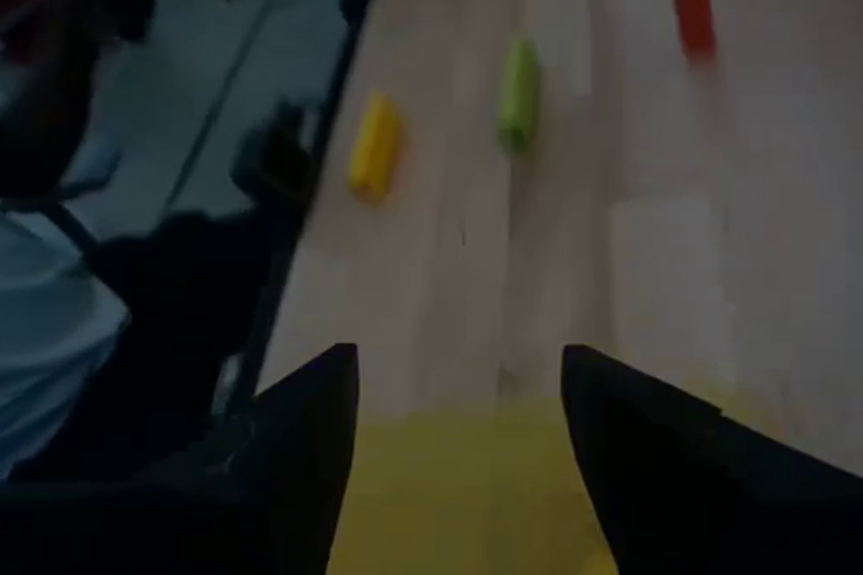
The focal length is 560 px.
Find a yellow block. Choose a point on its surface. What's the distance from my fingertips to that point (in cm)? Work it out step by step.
Where the fingertips would meet: pixel (465, 362), depth ≈ 10.9 cm
Yellow block: pixel (381, 127), depth ≈ 36.9 cm
Forward = object depth - fingertip depth = 36.9 - 10.9 = 26.0 cm
Right of the fingertips ≈ -3.0 cm
Down from the fingertips ≈ -11.1 cm
Distance = √(forward² + right² + down²) = √(26.0² + (-3.0)² + (-11.1)²) = 28.4 cm
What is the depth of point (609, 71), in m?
0.324
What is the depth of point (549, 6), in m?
0.390
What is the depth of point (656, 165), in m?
0.271
